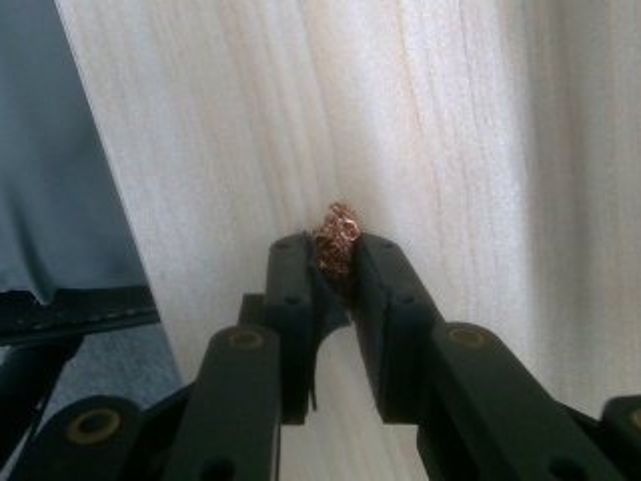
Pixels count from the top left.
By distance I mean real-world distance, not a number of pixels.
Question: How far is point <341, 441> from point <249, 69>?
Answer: 3.9 in

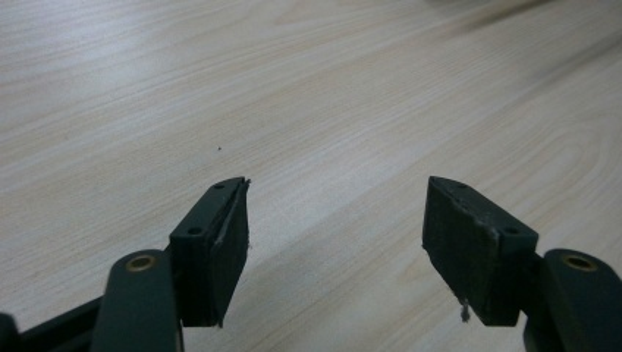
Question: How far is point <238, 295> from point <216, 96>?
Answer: 4.3 in

